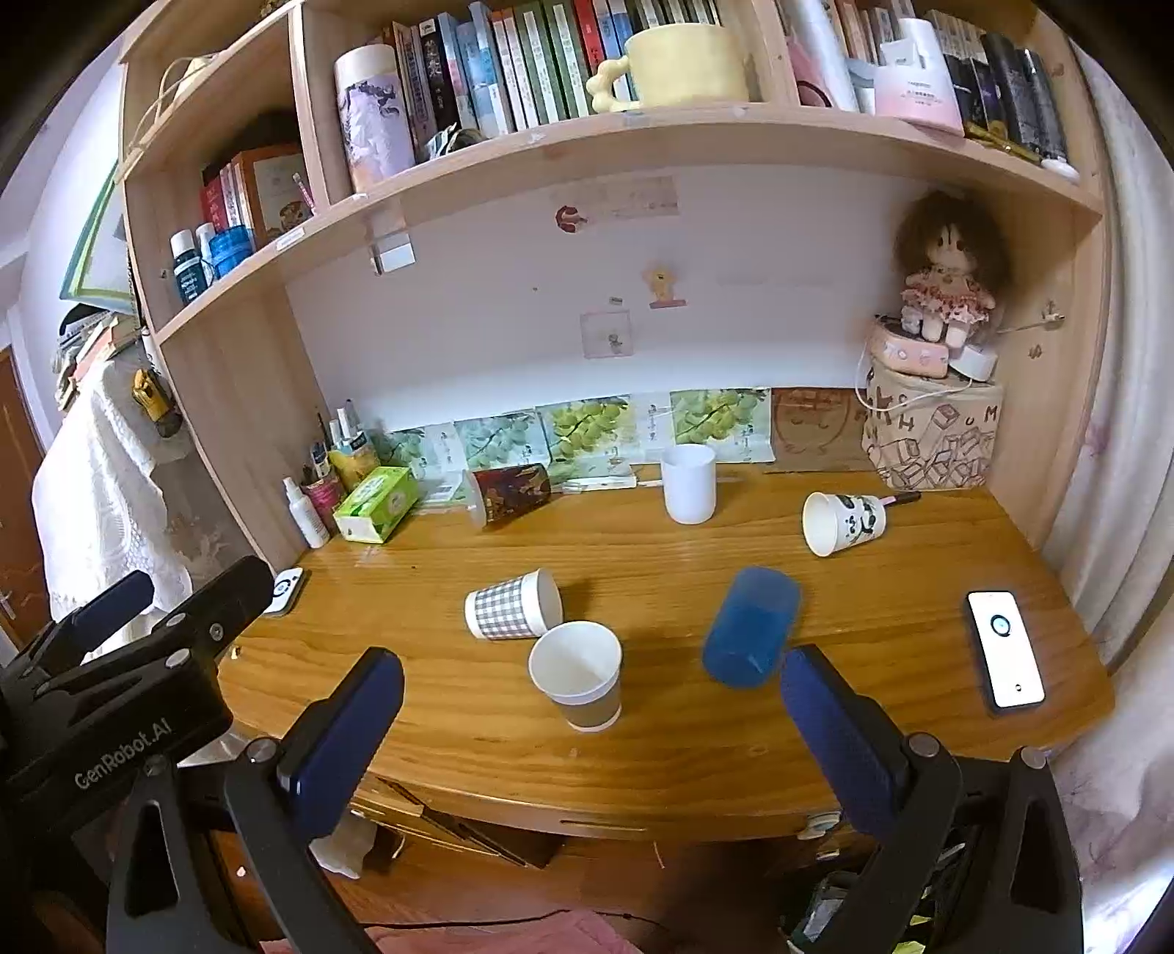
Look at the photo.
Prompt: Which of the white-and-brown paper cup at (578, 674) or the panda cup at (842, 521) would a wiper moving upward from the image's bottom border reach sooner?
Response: the white-and-brown paper cup

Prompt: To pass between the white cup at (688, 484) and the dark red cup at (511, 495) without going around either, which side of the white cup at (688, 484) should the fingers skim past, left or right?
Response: left

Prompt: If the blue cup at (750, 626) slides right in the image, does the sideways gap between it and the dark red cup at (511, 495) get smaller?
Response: no

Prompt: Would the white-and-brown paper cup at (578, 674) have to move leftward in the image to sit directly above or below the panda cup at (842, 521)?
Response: no

